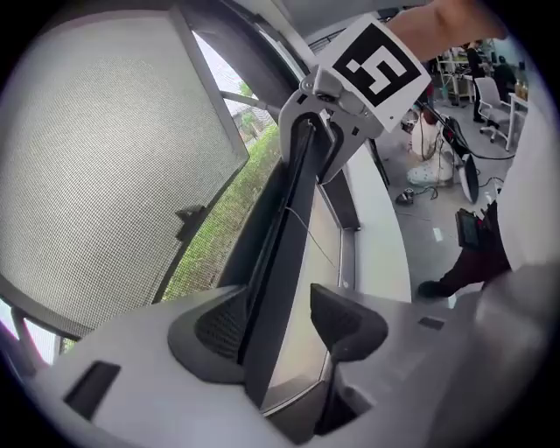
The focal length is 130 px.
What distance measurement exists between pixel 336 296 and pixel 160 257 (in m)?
0.41

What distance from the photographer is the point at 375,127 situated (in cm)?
11.0

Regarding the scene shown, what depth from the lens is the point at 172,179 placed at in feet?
1.03

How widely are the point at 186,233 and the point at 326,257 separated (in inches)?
27.13

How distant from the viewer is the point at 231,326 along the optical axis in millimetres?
58

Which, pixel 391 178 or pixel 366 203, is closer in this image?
pixel 366 203

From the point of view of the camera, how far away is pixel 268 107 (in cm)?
38.8

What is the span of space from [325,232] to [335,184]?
0.28m

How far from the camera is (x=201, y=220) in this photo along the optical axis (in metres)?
0.37

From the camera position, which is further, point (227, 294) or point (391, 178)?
point (391, 178)

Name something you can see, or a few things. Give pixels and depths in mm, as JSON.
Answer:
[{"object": "bar", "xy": [281, 236], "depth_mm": 148}]

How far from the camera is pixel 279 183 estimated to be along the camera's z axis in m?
0.17

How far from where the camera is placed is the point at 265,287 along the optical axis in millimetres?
101

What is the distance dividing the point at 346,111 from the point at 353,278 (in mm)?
798

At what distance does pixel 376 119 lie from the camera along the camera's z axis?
0.10 meters

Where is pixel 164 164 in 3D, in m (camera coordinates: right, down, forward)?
(-0.316, -0.161, 0.284)

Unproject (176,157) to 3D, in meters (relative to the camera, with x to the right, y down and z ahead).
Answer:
(-0.303, -0.195, 0.311)

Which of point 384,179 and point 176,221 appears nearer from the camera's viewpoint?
point 176,221
